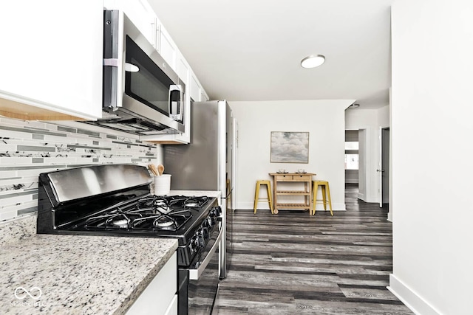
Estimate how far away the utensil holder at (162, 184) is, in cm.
196.6
